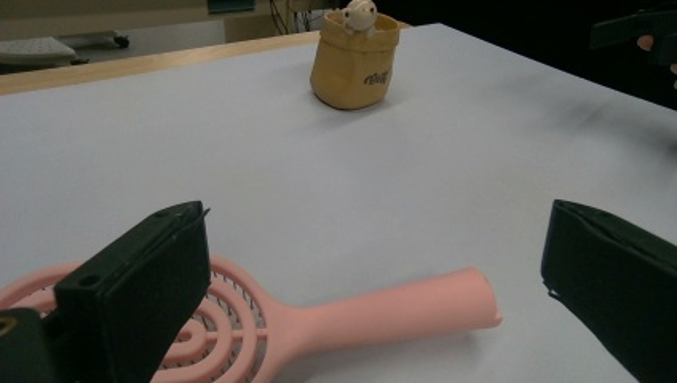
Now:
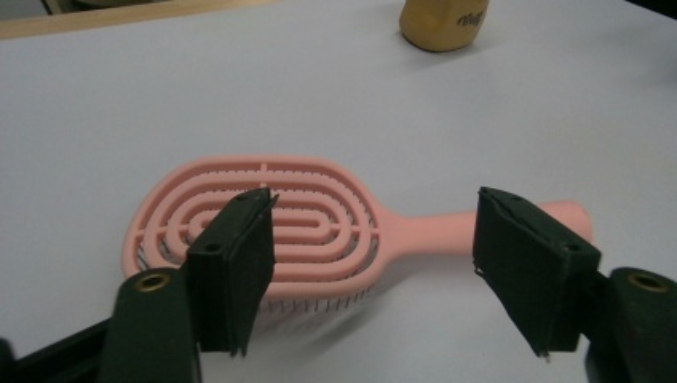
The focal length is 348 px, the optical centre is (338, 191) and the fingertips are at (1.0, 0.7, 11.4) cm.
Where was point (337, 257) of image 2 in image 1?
[211, 377]
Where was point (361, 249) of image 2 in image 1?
[242, 361]
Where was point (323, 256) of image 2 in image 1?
[191, 379]
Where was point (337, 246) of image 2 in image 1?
[212, 362]
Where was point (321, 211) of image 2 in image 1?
[197, 316]
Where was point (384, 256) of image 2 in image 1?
[271, 363]
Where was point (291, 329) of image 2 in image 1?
out of view
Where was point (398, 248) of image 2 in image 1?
[290, 348]
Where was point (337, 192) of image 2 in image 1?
[217, 289]
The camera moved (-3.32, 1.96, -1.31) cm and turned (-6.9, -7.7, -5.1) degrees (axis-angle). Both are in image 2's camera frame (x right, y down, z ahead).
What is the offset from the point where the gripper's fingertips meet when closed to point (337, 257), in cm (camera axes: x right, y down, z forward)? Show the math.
In image 1: (211, 377)
Lens distortion: small
With the camera's turn undone = (211, 377) rotated by (6.9, 7.7, 5.1) degrees = (254, 311)
Parallax in x = 254 − 337 = -83 px
Pixels from centre = 254 − 338 = -84 px
Depth = (focal length × move right − pixels from centre × move ahead) ÷ parallax = (348 × (-3.32) − (-84) × (-1.31)) ÷ (-83) = (-1155.36 − 110.04) ÷ (-83) = -1265.4 ÷ (-83) = 15.2 cm
Right of the camera = (x − centre x) × depth ÷ focal length = (337 − 338) × 15.2 ÷ 348 = 0.0 cm
Down from the camera = (y − centre y) × depth ÷ focal length = (257 − 191) × 15.2 ÷ 348 = 2.9 cm
Offset = (right, down, depth) − fingertips = (0.0, 2.9, 15.2) − (1.0, 0.7, 11.4) = (-1.0, 2.2, 3.8) cm
Is that point where the fingertips would close? no
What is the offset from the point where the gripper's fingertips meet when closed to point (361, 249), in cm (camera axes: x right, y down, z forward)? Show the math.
In image 1: (242, 361)
Lens distortion: small
With the camera's turn undone = (242, 361) rotated by (6.9, 7.7, 5.1) degrees = (282, 301)
Parallax in x = 282 − 361 = -79 px
Pixels from centre = 282 − 338 = -56 px
Depth = (focal length × move right − pixels from centre × move ahead) ÷ parallax = (348 × (-3.32) − (-56) × (-1.31)) ÷ (-79) = (-1155.36 − 73.36) ÷ (-79) = -1228.72 ÷ (-79) = 15.6 cm
Right of the camera = (x − centre x) × depth ÷ focal length = (361 − 338) × 15.6 ÷ 348 = 1.0 cm
Down from the camera = (y − centre y) × depth ÷ focal length = (249 − 191) × 15.6 ÷ 348 = 2.6 cm
Offset = (right, down, depth) − fingertips = (1.0, 2.6, 15.6) − (1.0, 0.7, 11.4) = (0.0, 1.9, 4.2) cm
Is that point where the fingertips would close? no
